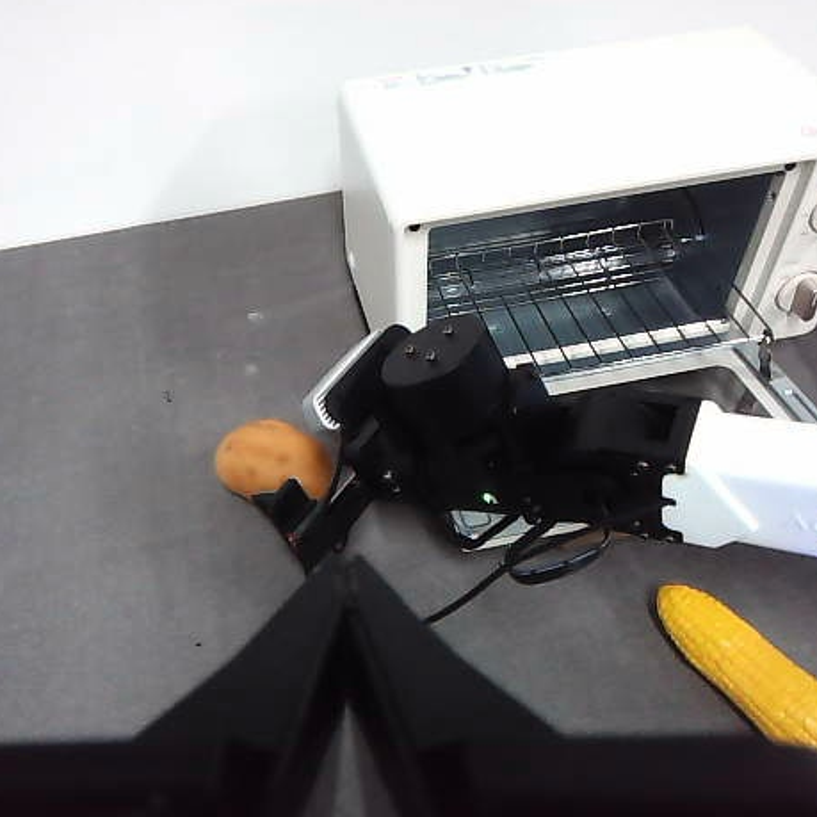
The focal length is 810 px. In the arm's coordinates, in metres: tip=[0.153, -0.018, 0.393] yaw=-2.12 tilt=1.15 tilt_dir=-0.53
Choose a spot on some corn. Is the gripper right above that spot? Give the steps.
Corn: pixel (787, 702)
Where the gripper would land: below the picture
Error right in the picture ≈ 0.233 m
Error up in the picture ≈ 0.147 m
Picture right, in the arm's axes = (cos(yaw), sin(yaw)) = (cos(-2.12), sin(-2.12)) = (-0.522, -0.853)
Picture up, in the arm's axes = (-sin(yaw), cos(yaw)) = (0.853, -0.522)
Move = error right × picture right + error up × picture up = 0.233 × (-0.522, -0.853) + 0.147 × (0.853, -0.522) = (0.004, -0.275) m
Goal = tip + move = (0.153, -0.018) + (0.004, -0.275) = (0.157, -0.293) m
Length of the move = √(0.004² + (-0.275)²) = 0.275 m
Lined up (within 0.02 m)? 0.275 ≥ 0.02, so no
